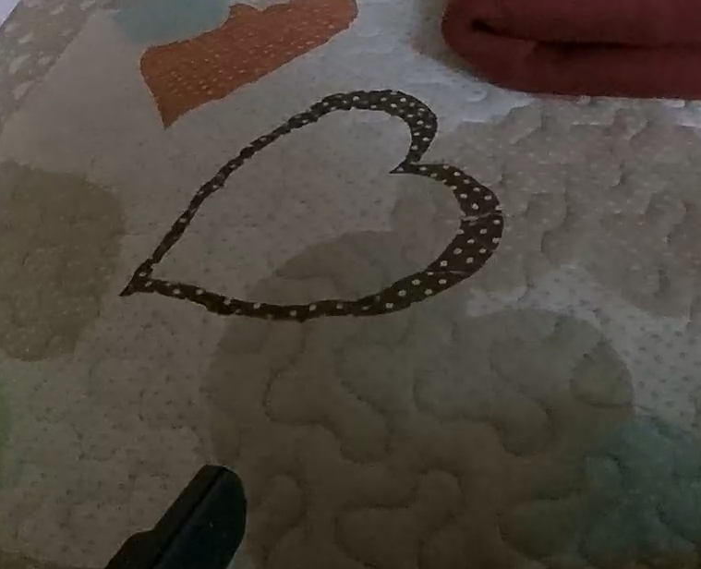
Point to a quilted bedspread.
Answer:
(395,404)
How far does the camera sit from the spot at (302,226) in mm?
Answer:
190
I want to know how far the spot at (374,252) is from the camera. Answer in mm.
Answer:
181
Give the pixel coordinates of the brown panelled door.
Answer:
not in frame
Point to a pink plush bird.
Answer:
no pink plush bird visible
